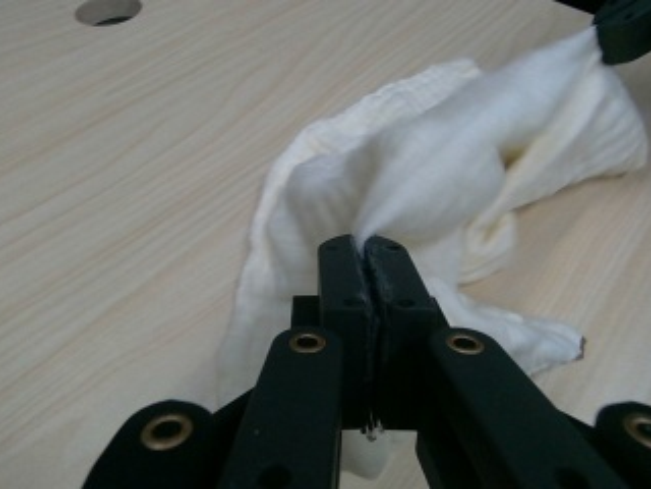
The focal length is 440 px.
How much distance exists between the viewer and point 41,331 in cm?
18.0

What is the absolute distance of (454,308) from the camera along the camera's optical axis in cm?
14.5

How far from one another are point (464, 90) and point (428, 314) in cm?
14.1

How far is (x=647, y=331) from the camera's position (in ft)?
0.609

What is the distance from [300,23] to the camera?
0.327 meters

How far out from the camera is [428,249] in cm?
16.6

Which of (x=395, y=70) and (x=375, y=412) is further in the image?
(x=395, y=70)

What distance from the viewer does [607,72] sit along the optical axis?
0.200 metres

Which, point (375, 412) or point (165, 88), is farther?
point (165, 88)

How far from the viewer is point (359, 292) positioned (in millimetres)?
87

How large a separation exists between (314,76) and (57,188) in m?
0.166

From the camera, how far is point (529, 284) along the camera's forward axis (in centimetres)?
19.8

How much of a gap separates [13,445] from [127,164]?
0.142 metres

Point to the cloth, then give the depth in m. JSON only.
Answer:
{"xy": [458, 172], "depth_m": 0.165}

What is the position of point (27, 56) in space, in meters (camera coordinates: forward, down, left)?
(0.297, -0.129, 0.204)

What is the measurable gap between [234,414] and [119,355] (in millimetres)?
130

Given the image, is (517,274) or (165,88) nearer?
(517,274)

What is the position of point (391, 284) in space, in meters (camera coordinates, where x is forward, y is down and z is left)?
(0.089, 0.008, -0.013)
